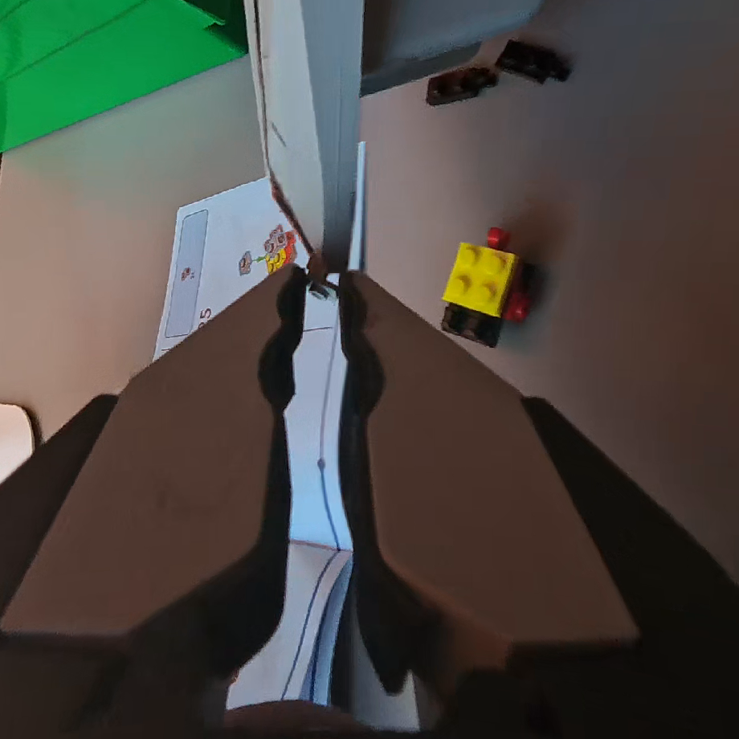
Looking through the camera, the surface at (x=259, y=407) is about nine centimetres away.
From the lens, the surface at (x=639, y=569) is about seven centimetres away.
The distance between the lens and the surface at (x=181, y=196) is twenty-eight centimetres.
